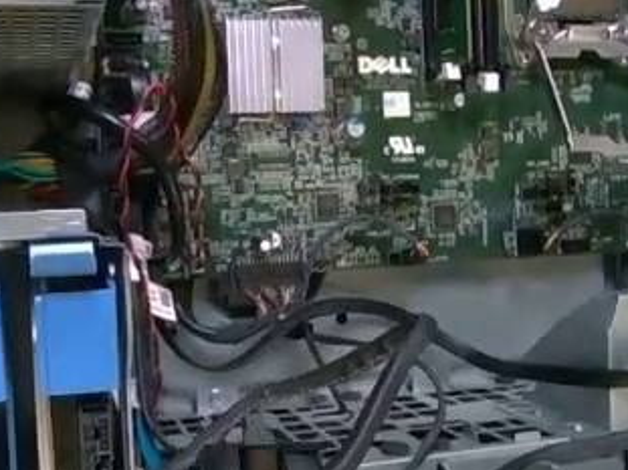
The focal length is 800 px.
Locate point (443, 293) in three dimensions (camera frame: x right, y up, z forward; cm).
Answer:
(6.1, -2.8, 40.3)

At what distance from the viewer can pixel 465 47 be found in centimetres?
35.7

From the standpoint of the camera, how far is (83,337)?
0.649 feet

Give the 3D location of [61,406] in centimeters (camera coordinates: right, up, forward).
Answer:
(-6.5, -4.5, 20.1)

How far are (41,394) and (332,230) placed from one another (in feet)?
0.622

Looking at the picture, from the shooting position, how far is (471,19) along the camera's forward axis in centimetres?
38.2

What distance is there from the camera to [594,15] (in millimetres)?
410

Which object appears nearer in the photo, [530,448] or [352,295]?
[530,448]

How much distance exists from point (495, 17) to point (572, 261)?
129 mm

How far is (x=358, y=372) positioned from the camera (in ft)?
1.208

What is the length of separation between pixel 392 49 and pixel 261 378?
0.163 meters

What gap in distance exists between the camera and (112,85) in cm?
32.2

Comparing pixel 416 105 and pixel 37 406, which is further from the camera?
pixel 416 105

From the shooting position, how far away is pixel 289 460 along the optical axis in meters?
0.142

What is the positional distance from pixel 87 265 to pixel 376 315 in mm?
211

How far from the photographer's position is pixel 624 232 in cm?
42.2

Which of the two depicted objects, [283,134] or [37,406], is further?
[283,134]

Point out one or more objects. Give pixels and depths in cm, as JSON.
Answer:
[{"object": "motherboard", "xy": [360, 176], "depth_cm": 37.3}]
